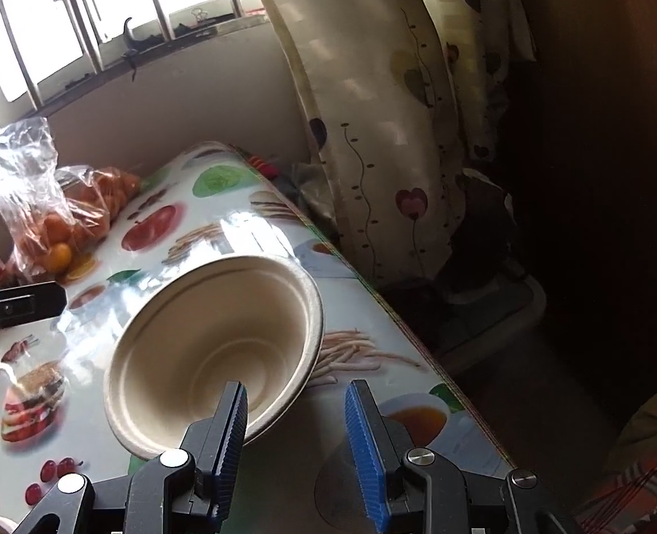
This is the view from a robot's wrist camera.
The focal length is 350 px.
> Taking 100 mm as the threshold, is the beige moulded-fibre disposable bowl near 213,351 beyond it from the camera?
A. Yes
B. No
A.
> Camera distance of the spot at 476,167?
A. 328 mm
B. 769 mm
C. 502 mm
B.
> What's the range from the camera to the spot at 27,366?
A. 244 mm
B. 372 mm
A.
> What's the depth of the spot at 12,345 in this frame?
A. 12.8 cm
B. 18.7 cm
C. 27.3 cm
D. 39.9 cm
C.
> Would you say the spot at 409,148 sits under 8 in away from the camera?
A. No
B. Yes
A.
